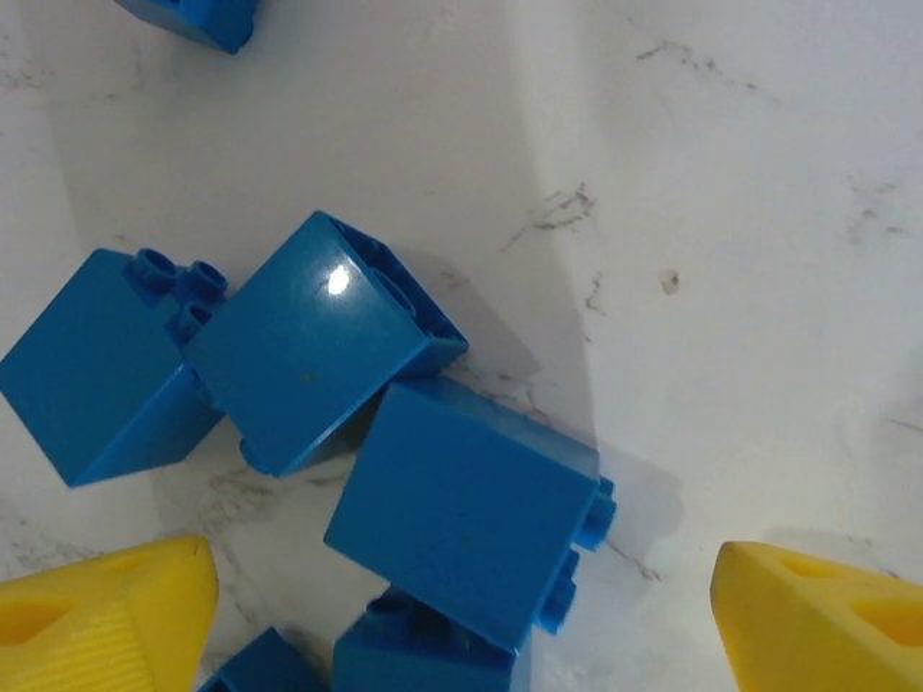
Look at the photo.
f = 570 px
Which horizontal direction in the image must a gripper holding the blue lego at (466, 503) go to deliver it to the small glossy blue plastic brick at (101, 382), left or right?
left

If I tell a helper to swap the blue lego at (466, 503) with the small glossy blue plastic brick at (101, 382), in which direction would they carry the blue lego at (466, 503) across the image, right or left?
left

